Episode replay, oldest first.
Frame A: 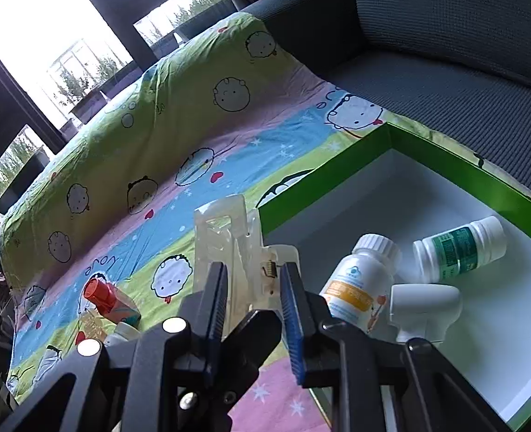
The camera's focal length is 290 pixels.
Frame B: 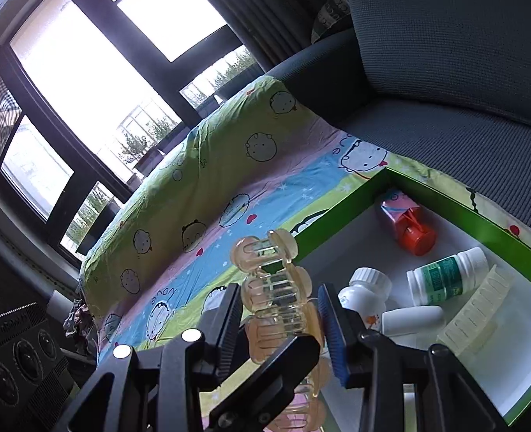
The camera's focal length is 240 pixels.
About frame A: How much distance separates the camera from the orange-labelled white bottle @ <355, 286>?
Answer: It's about 19.6 cm away.
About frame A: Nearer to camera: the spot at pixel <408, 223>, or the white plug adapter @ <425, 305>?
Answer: Closer: the white plug adapter @ <425, 305>
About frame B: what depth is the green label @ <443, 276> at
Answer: The depth is 15.9 cm.
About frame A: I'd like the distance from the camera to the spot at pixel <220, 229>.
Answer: About 14.7 cm.
